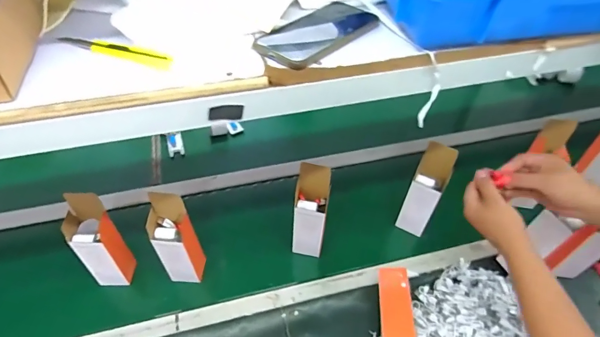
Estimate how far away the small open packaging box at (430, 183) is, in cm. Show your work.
Opposite edges: (445, 145), (408, 232)
Physical size parallel to the image plane ≈ 21.1 cm
Size in the image = sqrt((445 - 408)^2 + (232 - 145)^2) = 95 px
Focal length ≈ 380 px
Depth = focal length * physical size / size in the image = 380 * 21.1 / 95 = 84.4 cm
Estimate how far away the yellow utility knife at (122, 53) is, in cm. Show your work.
Opposite edges: (58, 37), (170, 67)
Physical size parallel to the image plane ≈ 13.2 cm
Size in the image = sqrt((170 - 58)^2 + (67 - 37)^2) = 116 px
Depth = focal length * physical size / size in the image = 380 * 13.2 / 116 = 43.2 cm
